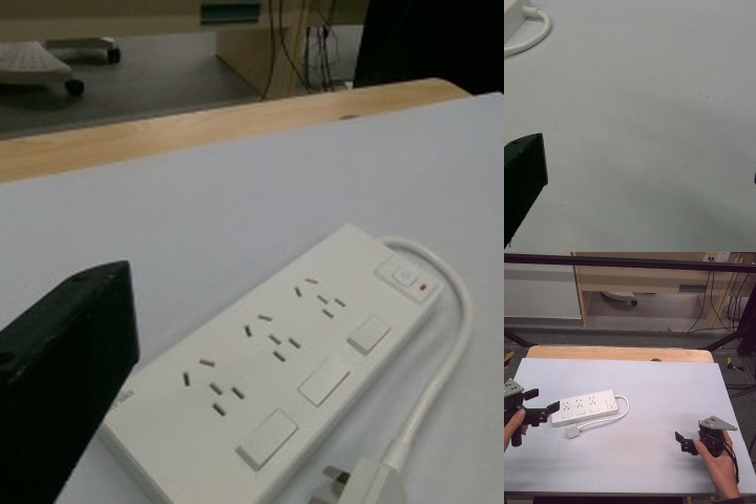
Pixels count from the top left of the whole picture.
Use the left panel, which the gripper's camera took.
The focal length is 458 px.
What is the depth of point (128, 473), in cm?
21.3
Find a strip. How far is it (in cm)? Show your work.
Location: (274, 368)
Opposite edges: (222, 312), (331, 419)
Span in the image = sqrt((331 - 222)**2 + (419 - 312)**2) = 153 px
True span ~ 8.4 cm
Distance = focal length * true span / span in the image = 458 * 8.4 / 153 = 25.1 cm
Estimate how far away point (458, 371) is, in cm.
28.9
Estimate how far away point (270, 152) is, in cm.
43.9
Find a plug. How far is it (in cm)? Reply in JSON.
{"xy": [357, 484], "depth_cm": 19.7}
